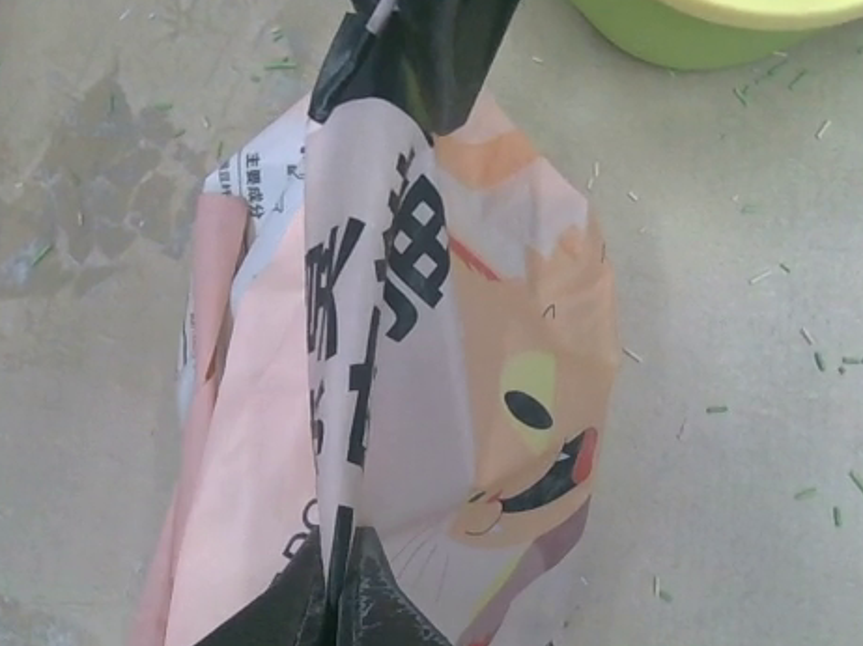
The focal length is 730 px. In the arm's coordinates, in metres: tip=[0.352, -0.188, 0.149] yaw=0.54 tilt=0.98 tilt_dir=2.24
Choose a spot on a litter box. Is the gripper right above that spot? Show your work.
Litter box: at (755, 14)
Spot straight below the gripper: (419, 538)
Gap right in the image ≈ 0.106 m
Gap up in the image ≈ 0.149 m
Image right, in the arm's axes = (cos(yaw), sin(yaw)) = (cos(0.54), sin(0.54)) = (0.858, 0.514)
Image up, in the arm's axes = (-sin(yaw), cos(yaw)) = (-0.514, 0.858)
Move = gap right × image right + gap up × image up = 0.106 × (0.858, 0.514) + 0.149 × (-0.514, 0.858) = (0.014, 0.182) m
Target = tip + move = (0.352, -0.188) + (0.014, 0.182) = (0.366, -0.006) m
Distance to move = √(0.014² + 0.182²) = 0.183 m
Lined up (within 0.02 m)? 0.183 ≥ 0.02, so no
